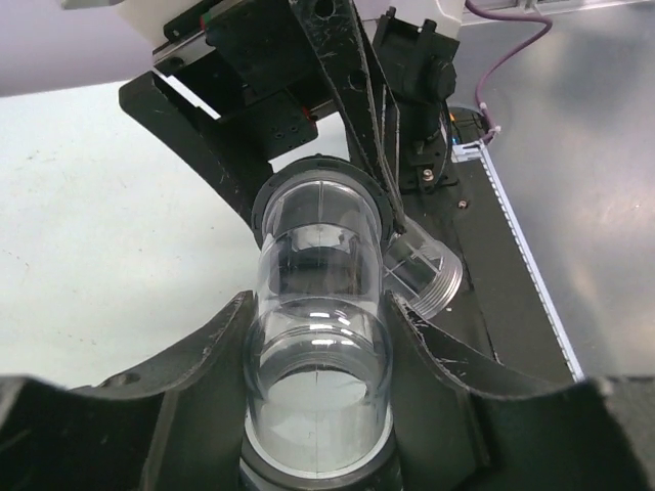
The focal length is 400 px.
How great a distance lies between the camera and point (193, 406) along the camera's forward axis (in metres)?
0.067

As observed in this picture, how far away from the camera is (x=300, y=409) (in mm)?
106

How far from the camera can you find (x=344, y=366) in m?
0.105

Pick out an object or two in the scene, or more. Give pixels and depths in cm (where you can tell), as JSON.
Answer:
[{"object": "short threaded side branch", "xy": [425, 271], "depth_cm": 22.3}, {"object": "clear pipe", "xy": [317, 338]}]

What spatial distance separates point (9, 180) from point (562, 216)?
2.333 ft

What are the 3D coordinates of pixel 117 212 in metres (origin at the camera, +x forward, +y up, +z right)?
(0.496, 0.045, -0.267)

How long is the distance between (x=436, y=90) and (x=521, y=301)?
227 mm

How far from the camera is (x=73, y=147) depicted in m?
0.580

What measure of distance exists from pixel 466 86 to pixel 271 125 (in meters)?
0.444

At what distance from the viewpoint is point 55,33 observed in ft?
2.192

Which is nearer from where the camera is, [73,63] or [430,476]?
[430,476]

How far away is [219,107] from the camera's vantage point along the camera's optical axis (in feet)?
0.711

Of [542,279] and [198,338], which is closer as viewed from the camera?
[198,338]

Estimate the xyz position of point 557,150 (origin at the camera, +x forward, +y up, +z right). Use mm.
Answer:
(484, 119, 276)

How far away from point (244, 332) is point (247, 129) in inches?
5.79

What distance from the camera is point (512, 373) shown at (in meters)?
0.079

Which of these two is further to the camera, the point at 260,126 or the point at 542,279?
the point at 542,279

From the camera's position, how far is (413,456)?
0.094 metres
